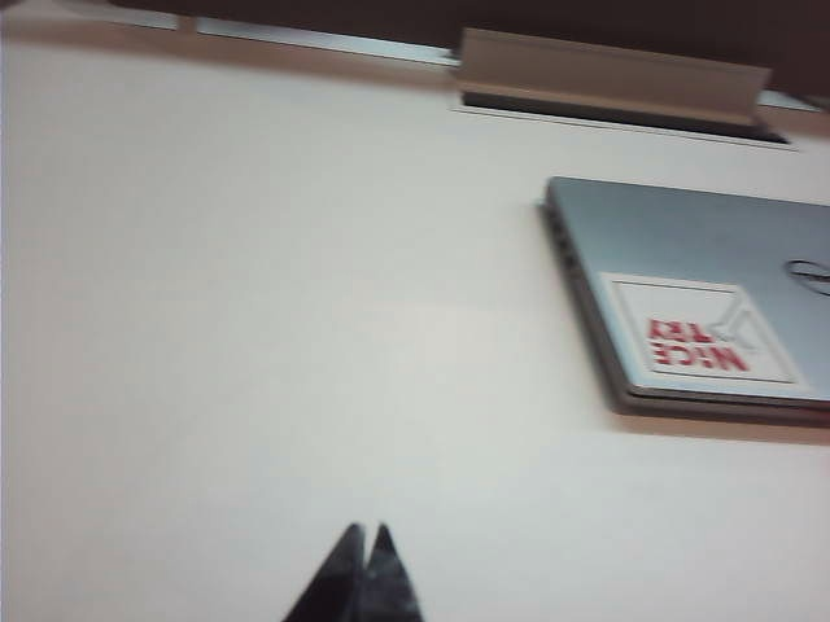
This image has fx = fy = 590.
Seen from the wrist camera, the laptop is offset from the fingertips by 18 cm right.
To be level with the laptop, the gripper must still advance 27 cm.
